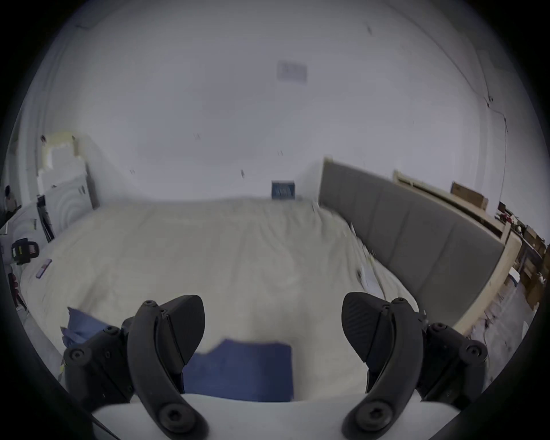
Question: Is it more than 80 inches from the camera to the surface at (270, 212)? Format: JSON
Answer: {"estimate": false}

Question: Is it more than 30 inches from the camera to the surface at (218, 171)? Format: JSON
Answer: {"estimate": true}

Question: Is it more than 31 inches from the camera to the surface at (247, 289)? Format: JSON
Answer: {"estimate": false}

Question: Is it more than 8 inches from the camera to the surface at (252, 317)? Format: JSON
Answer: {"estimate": true}

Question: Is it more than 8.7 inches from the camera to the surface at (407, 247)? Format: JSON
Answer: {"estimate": true}

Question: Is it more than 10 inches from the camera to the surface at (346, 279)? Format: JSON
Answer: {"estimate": true}

